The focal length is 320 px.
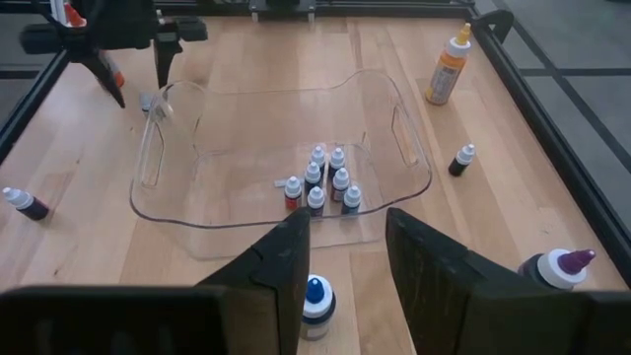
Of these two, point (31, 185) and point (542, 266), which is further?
point (31, 185)

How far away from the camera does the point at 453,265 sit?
67 millimetres

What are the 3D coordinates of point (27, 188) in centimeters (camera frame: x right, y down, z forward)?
(-34.2, 1.2, 37.6)

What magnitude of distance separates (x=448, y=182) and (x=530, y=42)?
2.599m

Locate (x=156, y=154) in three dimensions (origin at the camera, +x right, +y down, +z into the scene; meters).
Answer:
(-0.160, -0.024, 0.321)

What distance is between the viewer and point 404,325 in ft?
1.000

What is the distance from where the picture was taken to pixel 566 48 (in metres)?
2.312

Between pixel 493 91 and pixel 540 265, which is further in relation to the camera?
pixel 493 91

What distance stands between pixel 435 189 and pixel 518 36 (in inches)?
104.33

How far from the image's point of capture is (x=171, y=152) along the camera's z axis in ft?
1.167

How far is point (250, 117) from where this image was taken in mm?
456

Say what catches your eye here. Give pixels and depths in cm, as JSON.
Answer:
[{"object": "blue-capped bottle", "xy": [315, 306], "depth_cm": 23.1}]

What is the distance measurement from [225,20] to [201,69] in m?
0.163

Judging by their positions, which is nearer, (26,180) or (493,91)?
(26,180)

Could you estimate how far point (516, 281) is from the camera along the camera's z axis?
0.060 m

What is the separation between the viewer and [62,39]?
1.086 ft

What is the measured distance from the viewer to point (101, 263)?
326 mm

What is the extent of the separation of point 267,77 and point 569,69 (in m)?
2.499
